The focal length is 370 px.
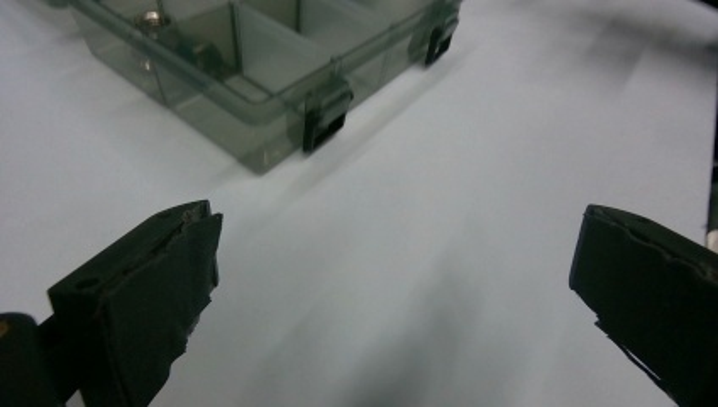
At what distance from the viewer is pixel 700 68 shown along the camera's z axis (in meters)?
0.328

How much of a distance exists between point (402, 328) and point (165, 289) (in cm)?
9.3

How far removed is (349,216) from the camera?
0.163m

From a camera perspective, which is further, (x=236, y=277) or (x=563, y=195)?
(x=563, y=195)

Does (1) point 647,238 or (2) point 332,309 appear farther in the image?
(2) point 332,309

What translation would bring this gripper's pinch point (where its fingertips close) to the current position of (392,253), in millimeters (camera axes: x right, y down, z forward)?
(4, 13, 42)

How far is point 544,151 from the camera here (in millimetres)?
216

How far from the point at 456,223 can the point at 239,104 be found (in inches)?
4.21

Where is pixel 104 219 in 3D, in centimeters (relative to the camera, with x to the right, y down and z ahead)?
(-9.9, 0.6, 14.1)

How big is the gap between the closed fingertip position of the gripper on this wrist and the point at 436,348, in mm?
54

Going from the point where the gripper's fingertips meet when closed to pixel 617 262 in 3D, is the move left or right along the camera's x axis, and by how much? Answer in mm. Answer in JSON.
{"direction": "right", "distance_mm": 43}

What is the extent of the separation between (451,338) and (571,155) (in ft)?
0.481

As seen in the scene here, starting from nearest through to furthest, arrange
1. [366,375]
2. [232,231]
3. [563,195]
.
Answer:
1. [366,375]
2. [232,231]
3. [563,195]

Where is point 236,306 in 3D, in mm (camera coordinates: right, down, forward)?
(-44, 36, 131)

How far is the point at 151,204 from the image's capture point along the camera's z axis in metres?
0.149

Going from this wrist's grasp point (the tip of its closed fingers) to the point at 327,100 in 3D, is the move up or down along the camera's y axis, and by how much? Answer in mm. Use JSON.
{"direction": "up", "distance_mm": 53}

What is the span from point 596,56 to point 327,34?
9.35 inches

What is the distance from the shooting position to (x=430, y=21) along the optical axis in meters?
0.218

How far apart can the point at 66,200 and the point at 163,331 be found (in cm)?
11.4

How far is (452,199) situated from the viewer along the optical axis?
0.180 metres

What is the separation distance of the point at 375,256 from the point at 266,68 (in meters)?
0.113

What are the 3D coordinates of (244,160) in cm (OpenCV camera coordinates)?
(-5.2, -2.0, 16.6)

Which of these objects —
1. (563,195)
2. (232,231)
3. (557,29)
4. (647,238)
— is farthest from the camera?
(557,29)

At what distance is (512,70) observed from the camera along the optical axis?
26.7 cm

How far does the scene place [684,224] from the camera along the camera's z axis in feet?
0.658

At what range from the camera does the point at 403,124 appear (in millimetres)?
208
